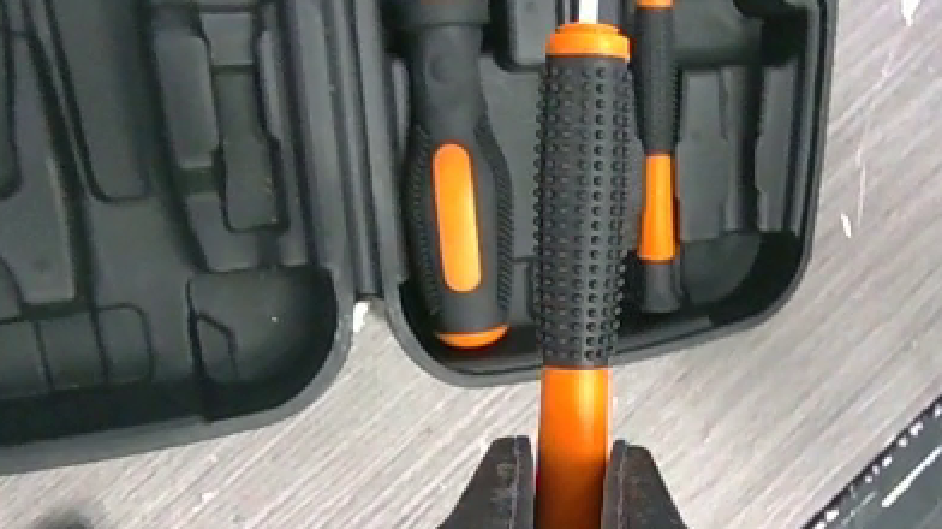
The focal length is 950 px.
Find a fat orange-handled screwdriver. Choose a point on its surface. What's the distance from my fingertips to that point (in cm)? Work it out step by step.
Where the fingertips would meet: at (564, 462), depth ~ 14.9 cm
Fat orange-handled screwdriver: at (587, 85), depth ~ 12.2 cm
Ahead = object depth - fingertip depth = 12.2 - 14.9 = -2.7 cm
Right of the fingertips ~ 0.3 cm
Down from the fingertips ~ -5.2 cm
Distance = sqrt(ahead**2 + right**2 + down**2) = sqrt((-2.7)**2 + 0.3**2 + (-5.2)**2) = 5.9 cm
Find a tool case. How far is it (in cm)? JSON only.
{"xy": [106, 85], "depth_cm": 23.0}
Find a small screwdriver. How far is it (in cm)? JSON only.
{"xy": [657, 75], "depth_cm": 27.2}
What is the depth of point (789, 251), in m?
0.31
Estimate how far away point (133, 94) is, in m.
0.23
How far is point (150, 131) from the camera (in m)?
0.23
